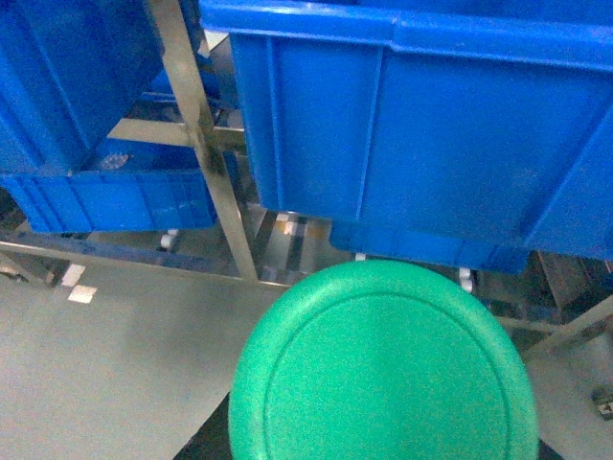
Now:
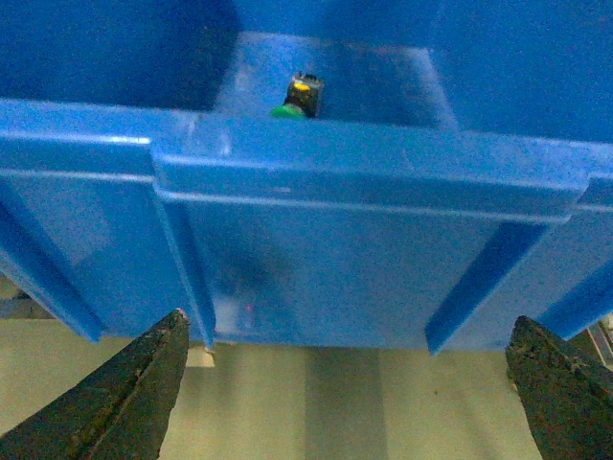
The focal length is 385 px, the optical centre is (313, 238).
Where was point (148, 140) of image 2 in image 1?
[389, 24]
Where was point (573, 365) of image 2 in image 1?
on the gripper
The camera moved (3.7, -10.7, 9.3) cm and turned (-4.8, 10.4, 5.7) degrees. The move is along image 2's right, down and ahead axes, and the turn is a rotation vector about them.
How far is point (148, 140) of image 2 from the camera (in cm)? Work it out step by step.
Same point in image 1: (389, 24)
Lens distortion: small
With the camera's turn undone = (389, 24) rotated by (4.8, -10.4, -5.7) degrees = (296, -20)
Shift in y = -20 - 140 = -160 px
Pixels from centre = -20 - 238 = -258 px
Depth = (focal length * move down - pixels from centre * move ahead) / shift = (385 * (-10.7) - (-258) * 9.3) / (-160) = (-4119.5 - (-2399.4)) / (-160) = -1720.1 / (-160) = 10.8 cm
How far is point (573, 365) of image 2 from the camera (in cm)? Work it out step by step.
Same point in image 1: it moves with the camera, so can't triangulate
Depth ~ 7.8 cm
